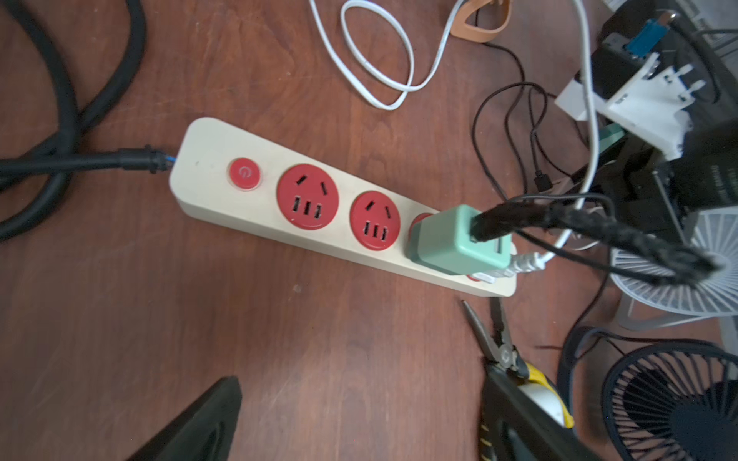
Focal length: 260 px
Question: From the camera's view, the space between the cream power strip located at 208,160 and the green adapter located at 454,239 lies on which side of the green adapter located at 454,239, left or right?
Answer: Left

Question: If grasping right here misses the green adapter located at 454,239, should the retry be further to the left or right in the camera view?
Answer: Right

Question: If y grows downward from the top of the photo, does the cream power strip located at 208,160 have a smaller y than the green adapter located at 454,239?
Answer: Yes

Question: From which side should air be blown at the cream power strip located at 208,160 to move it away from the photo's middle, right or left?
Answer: Right

